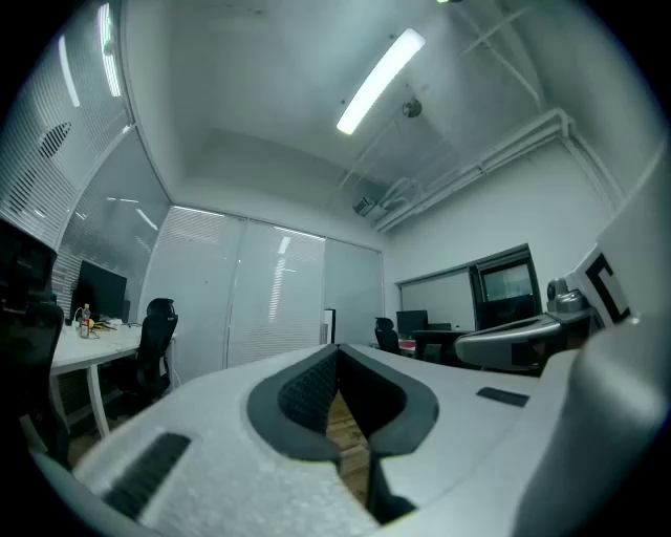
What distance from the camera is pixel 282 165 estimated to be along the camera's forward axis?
92.73 inches

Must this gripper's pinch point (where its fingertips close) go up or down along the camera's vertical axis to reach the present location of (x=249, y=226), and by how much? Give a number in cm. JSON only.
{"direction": "up", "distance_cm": 61.0}

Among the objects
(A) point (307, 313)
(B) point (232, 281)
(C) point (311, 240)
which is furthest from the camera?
(C) point (311, 240)

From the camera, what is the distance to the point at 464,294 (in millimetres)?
1802

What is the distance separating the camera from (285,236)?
7.079 feet

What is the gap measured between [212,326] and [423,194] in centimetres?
326.2

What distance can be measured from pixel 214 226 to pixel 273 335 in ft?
5.165

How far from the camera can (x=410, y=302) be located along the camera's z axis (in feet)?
8.578

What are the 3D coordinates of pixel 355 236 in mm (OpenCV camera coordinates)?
(384, -548, 2755)

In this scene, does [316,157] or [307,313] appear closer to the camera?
[307,313]

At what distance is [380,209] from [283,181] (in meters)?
1.749

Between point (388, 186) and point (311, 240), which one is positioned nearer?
point (311, 240)

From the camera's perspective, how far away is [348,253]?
2599 millimetres

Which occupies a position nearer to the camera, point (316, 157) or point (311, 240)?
point (311, 240)

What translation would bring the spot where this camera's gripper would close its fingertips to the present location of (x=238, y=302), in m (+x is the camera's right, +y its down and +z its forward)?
(-1.127, 0.360, 1.548)

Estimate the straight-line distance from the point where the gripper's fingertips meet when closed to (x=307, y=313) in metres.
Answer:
2.021

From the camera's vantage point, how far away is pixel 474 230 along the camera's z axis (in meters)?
1.678

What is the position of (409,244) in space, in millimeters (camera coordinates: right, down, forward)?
(1370, -410, 2706)

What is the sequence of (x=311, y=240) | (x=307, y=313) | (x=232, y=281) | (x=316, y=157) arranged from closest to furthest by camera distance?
(x=232, y=281)
(x=307, y=313)
(x=311, y=240)
(x=316, y=157)

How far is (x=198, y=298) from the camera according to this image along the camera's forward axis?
4.748 feet

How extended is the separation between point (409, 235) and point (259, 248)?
251.9 cm

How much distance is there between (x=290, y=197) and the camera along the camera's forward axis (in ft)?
7.614

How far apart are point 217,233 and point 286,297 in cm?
122.1

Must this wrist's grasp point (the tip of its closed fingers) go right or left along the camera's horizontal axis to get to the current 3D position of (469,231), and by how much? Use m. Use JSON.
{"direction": "right", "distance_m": 1.832}

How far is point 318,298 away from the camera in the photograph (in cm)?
214.3

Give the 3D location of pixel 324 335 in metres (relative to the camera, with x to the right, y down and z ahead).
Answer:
(-0.117, 0.809, 1.788)

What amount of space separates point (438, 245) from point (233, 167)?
3406mm
